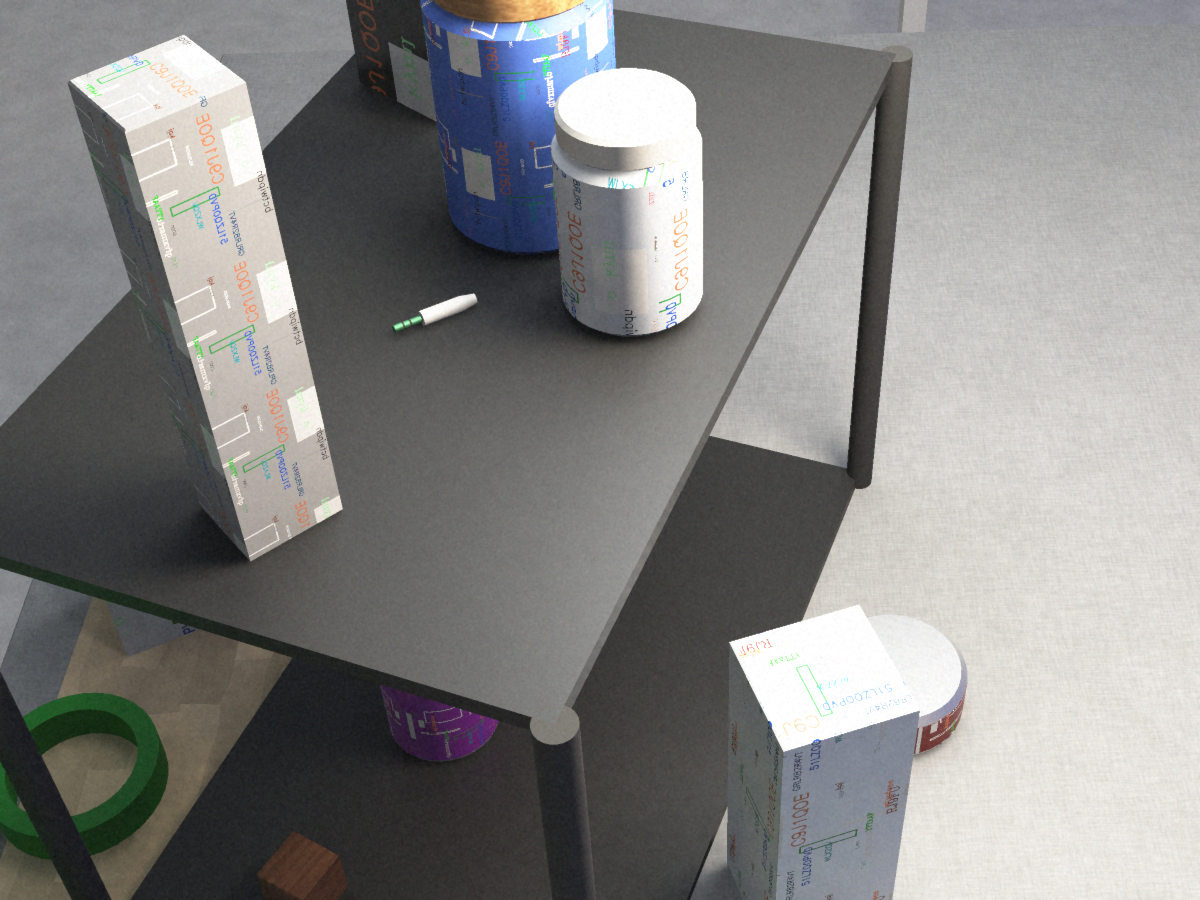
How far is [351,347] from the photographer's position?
726 millimetres

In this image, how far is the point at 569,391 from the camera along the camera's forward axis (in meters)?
0.698

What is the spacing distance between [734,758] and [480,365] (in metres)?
0.251

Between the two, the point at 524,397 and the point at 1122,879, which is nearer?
the point at 524,397

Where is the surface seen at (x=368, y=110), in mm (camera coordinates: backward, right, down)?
(-867, -124, -181)

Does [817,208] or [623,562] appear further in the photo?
[817,208]

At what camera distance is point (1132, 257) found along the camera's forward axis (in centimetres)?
127.2

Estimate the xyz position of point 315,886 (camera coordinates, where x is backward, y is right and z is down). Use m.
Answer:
(-0.860, -0.151, 0.231)

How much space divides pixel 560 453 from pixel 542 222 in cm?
13.3

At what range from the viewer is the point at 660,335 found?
28.41 inches

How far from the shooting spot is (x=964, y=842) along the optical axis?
0.904 metres

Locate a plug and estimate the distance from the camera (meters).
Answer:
(438,312), 0.732 meters

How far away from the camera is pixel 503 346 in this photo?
721mm

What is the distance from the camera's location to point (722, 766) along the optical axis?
938 millimetres

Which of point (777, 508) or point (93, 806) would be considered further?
point (777, 508)

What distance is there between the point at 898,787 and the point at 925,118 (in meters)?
0.807

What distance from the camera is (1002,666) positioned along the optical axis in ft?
3.250

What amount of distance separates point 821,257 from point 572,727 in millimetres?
785

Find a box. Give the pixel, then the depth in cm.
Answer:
(817,761), 73.7 cm
